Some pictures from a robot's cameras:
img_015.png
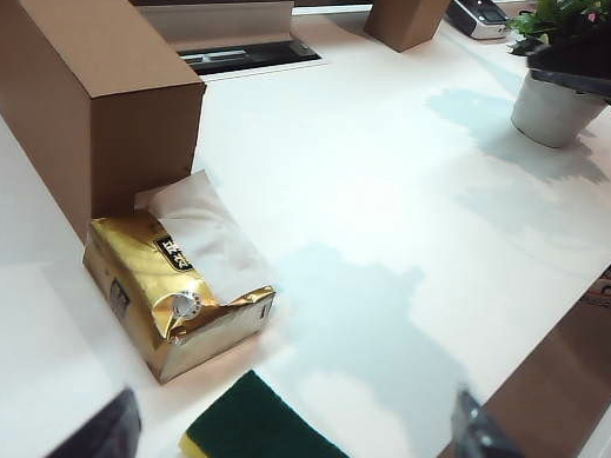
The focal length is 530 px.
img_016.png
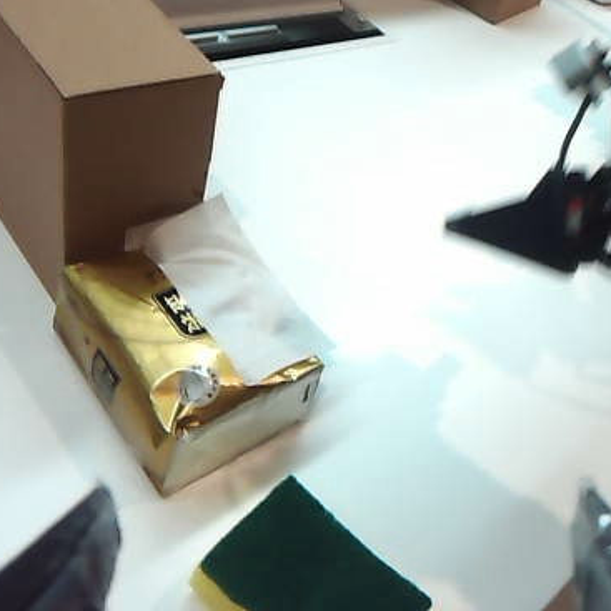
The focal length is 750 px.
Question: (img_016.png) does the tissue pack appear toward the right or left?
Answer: left

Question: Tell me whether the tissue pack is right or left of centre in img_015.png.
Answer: left

